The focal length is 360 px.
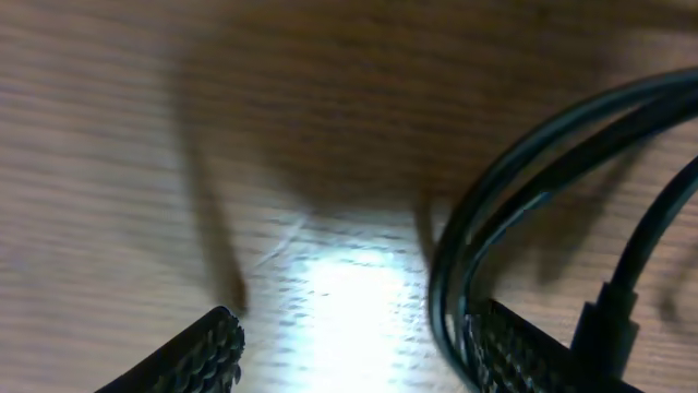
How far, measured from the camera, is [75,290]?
0.323 feet

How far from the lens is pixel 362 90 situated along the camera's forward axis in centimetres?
7.6

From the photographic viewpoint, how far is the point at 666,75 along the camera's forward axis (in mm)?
74

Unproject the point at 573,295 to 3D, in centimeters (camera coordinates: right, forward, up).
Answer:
(6.2, 9.8, -2.8)

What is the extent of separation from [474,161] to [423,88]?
0.021 metres

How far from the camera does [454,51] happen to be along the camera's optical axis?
73 mm

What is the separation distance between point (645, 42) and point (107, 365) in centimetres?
16.6

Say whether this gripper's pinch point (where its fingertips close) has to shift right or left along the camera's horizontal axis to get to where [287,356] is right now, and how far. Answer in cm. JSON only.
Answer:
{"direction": "left", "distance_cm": 1.9}

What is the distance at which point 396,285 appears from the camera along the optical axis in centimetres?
9.7

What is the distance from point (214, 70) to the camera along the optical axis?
0.074m

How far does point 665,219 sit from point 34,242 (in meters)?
0.161

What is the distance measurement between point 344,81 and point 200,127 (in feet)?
0.111

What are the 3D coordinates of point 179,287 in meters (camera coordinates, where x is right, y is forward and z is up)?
(-0.048, 0.098, -0.025)

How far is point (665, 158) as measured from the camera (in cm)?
8.2

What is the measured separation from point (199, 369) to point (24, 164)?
0.064 m

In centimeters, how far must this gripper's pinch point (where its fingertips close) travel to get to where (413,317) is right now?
2.0

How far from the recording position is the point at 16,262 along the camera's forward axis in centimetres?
9.5

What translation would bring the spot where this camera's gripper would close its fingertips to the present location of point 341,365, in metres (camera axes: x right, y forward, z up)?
(-0.002, 0.014, -0.018)

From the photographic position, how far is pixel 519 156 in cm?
8.1

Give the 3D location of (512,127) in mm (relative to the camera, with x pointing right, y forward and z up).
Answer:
(36, 79, 16)

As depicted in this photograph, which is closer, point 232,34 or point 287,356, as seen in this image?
point 232,34

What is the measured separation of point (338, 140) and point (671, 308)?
0.347 ft

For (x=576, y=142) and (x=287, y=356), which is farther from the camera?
(x=287, y=356)

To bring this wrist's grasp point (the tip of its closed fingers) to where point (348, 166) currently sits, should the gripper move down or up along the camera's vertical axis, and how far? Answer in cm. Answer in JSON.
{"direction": "up", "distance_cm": 4.1}
